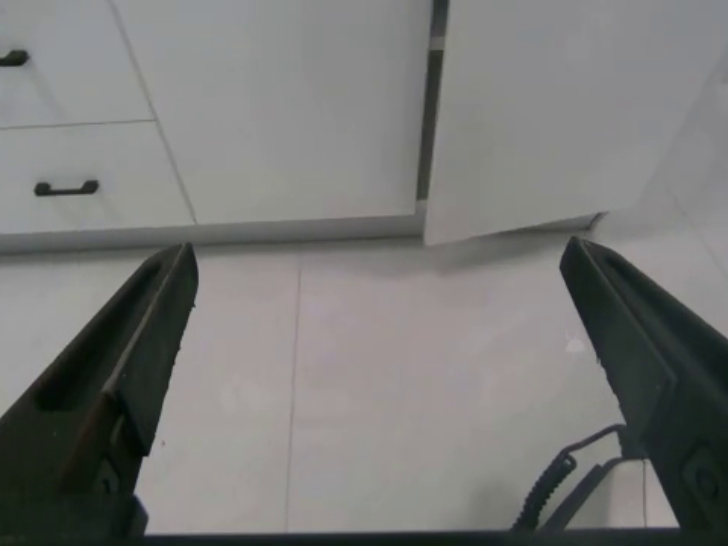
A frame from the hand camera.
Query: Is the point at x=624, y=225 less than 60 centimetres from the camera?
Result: no
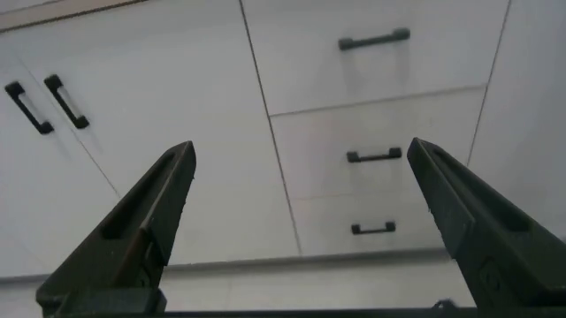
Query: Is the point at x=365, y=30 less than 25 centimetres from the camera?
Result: no
